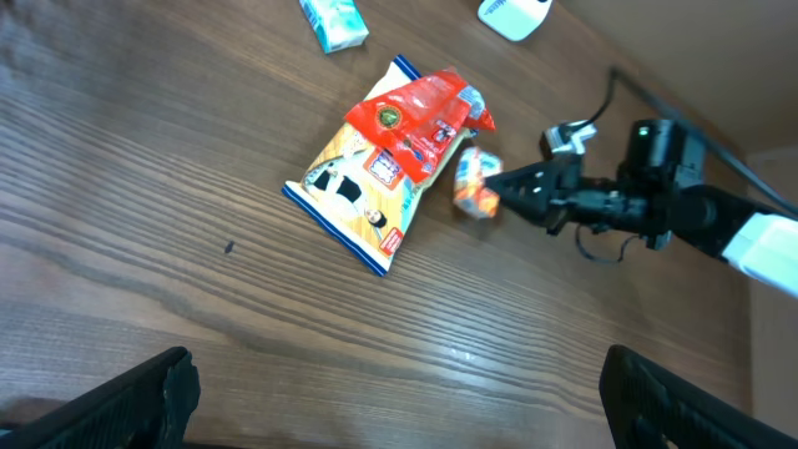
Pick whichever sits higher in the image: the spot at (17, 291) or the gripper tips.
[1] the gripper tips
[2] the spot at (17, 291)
2
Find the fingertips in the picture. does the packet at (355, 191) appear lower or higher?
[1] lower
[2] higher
2
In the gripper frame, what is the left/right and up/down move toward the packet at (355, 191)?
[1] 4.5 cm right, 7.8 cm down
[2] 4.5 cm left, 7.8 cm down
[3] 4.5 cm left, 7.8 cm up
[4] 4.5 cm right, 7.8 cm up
2
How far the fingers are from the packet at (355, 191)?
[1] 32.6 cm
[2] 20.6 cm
1
